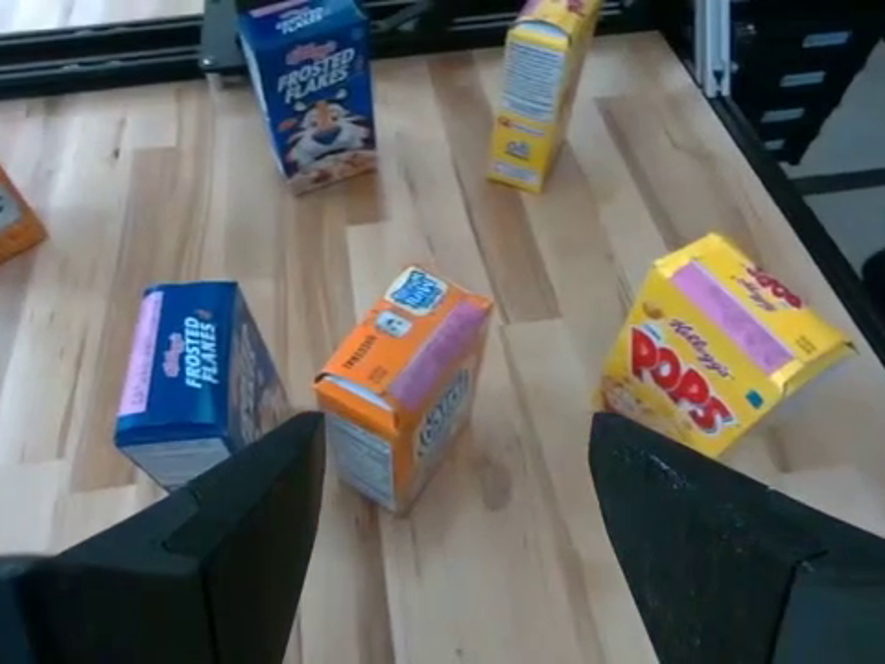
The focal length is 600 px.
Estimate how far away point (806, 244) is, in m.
0.421
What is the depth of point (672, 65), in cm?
54.1
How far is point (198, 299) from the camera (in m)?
0.246
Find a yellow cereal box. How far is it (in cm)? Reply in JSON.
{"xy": [725, 342], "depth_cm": 24.0}
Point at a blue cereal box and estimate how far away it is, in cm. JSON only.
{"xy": [303, 35], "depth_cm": 36.3}
